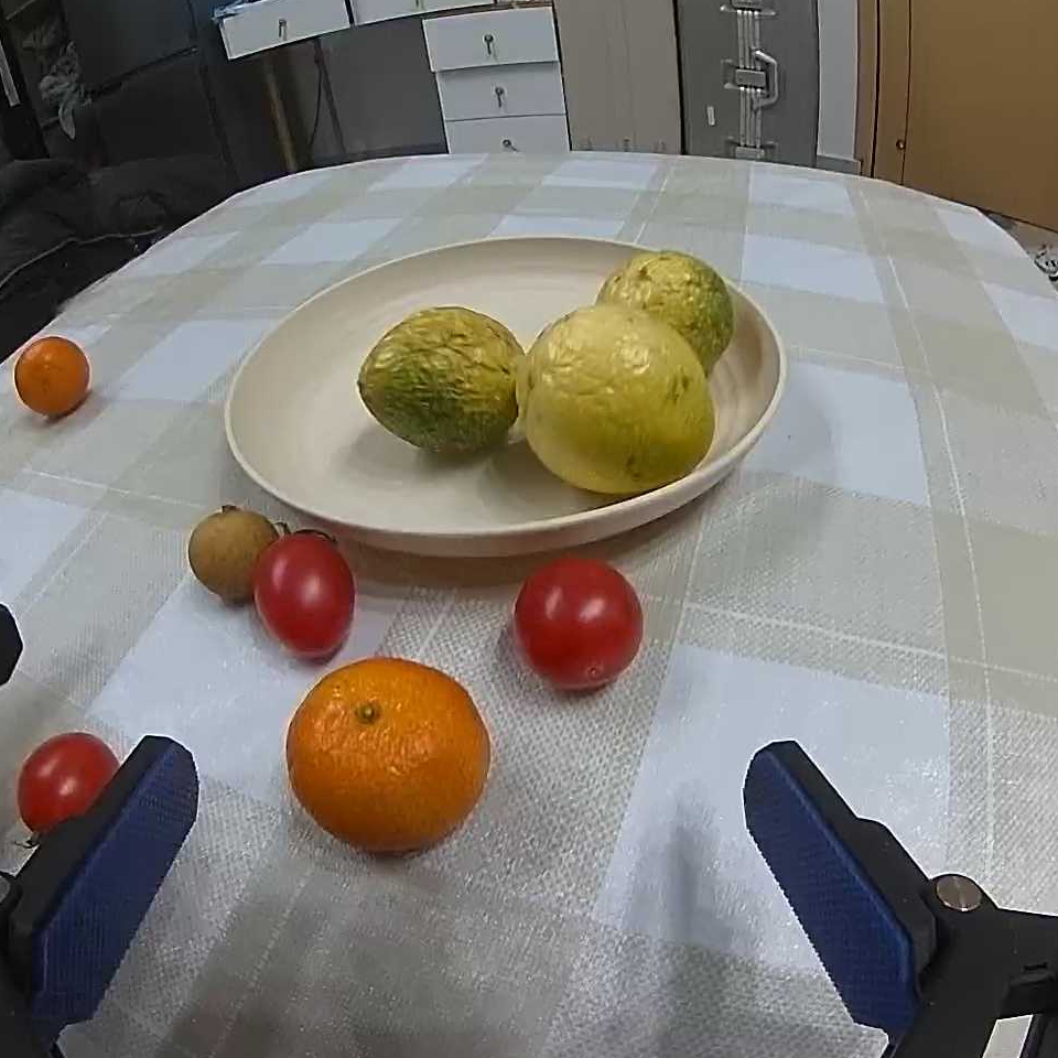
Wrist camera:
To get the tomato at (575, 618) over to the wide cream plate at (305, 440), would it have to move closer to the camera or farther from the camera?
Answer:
Farther.
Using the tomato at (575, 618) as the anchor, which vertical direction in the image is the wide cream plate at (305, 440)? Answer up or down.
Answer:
Up.
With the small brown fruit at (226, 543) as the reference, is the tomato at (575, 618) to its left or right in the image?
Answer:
Right.
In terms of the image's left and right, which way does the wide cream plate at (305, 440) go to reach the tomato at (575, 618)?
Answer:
Right.
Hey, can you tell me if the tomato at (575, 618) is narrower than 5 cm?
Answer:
Yes.
